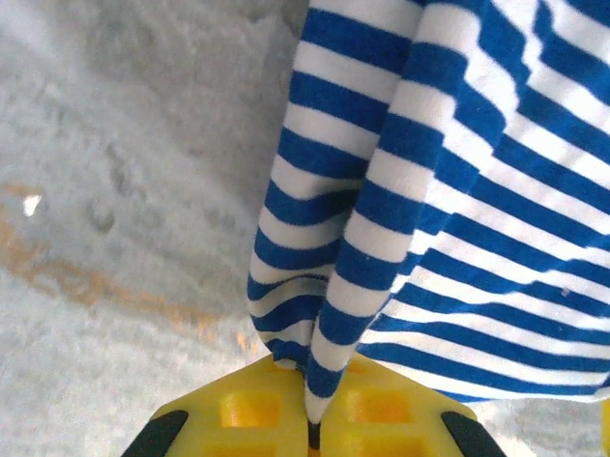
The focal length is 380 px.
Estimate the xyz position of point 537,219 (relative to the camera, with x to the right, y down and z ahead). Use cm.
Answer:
(6.2, -0.2, 10.1)

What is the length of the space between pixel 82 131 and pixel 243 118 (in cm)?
2.9

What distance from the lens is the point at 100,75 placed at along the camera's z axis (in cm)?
6.4

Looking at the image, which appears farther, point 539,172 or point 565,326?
point 565,326

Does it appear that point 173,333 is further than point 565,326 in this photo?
No

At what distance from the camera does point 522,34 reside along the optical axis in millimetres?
70

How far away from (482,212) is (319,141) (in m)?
0.052

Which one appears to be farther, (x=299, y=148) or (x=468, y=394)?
(x=468, y=394)

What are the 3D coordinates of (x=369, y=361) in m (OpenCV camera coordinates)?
(0.014, 0.029, 0.082)

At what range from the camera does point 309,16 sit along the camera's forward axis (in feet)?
0.206

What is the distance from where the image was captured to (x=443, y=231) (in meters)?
0.095

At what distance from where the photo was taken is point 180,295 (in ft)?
0.300

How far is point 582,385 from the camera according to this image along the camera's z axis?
13.7 centimetres

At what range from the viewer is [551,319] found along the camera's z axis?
121 millimetres

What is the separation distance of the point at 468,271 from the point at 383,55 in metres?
0.065

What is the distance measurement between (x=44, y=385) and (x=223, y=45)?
9.2 centimetres

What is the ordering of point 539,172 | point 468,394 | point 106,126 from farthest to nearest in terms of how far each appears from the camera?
point 468,394, point 539,172, point 106,126

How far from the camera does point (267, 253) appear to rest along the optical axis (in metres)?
0.077

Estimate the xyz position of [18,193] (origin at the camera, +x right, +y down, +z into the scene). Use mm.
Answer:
(-53, -6, 70)

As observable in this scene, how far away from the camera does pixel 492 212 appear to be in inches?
3.79

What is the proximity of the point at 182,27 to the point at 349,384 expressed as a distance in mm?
70

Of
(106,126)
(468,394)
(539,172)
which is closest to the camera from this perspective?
(106,126)

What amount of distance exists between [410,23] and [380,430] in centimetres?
6.5
